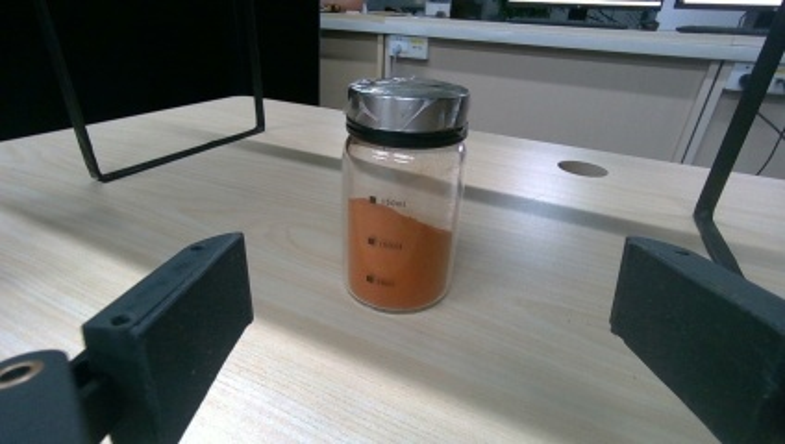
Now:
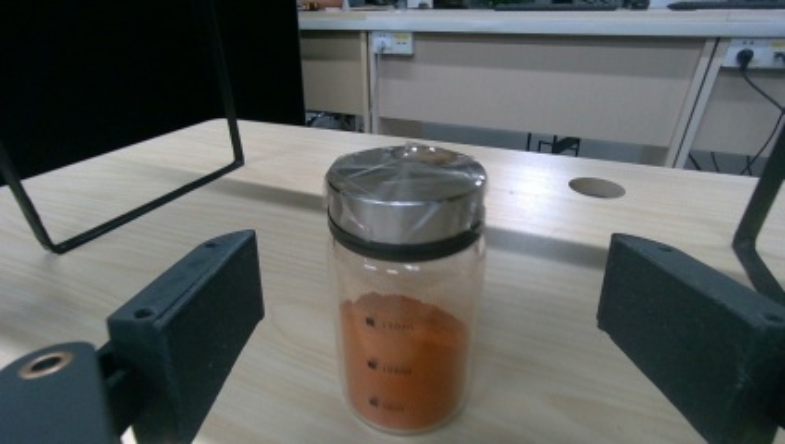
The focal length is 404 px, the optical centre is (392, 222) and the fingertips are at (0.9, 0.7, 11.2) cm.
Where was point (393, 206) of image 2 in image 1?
[396, 100]
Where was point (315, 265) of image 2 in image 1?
[326, 204]
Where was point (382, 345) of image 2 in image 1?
[380, 223]
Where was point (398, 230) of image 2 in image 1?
[399, 120]
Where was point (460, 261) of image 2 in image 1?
[445, 158]
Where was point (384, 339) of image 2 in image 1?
[382, 218]
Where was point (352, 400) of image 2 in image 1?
[353, 284]
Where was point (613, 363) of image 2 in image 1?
[572, 282]
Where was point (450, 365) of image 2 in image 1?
[434, 251]
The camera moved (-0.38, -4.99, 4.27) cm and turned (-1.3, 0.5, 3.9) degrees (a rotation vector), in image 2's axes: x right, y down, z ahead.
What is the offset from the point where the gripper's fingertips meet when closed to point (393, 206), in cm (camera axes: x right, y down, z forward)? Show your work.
Same point in image 1: (396, 100)
Lens distortion: small
Corrected for the turn = (396, 100) rotated by (1.3, -0.5, -3.9) degrees = (384, 90)
Disparity in y = 90 - 206 = -116 px
Pixels from centre = 90 - 222 = -132 px
Depth = (focal length * move down - pixels from centre * move ahead) / disparity = (404 * (-4.99) - (-132) * 4.27) / (-116) = (-2015.96 - (-563.64)) / (-116) = -1452.32 / (-116) = 12.5 cm
Right of the camera = (x - centre x) * depth / focal length = (393 - 392) * 12.5 / 404 = 0.0 cm
Down from the camera = (y - centre y) * depth / focal length = (206 - 222) * 12.5 / 404 = -0.5 cm
From the fingertips = (right, down, depth) - fingertips = (0.0, -0.5, 12.5) - (0.9, 0.7, 11.2) = (-0.9, -1.2, 1.3) cm
Between the fingers? no
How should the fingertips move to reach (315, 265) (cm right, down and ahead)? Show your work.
Same point in image 1: (326, 204)
Lens distortion: small
Corrected for the turn = (326, 204) rotated by (1.3, -0.5, -3.9) degrees = (321, 199)
Disparity in y = 199 - 265 = -66 px
Pixels from centre = 199 - 222 = -23 px
Depth = (focal length * move down - pixels from centre * move ahead) / disparity = (404 * (-4.99) - (-23) * 4.27) / (-66) = (-2015.96 - (-98.21)) / (-66) = -1917.75 / (-66) = 29.1 cm
Right of the camera = (x - centre x) * depth / focal length = (315 - 392) * 29.1 / 404 = -5.5 cm
Down from the camera = (y - centre y) * depth / focal length = (265 - 222) * 29.1 / 404 = 3.1 cm
From the fingertips = (right, down, depth) - fingertips = (-5.5, 3.1, 29.1) - (0.9, 0.7, 11.2) = (-6.4, 2.4, 17.9) cm
Between the fingers? no
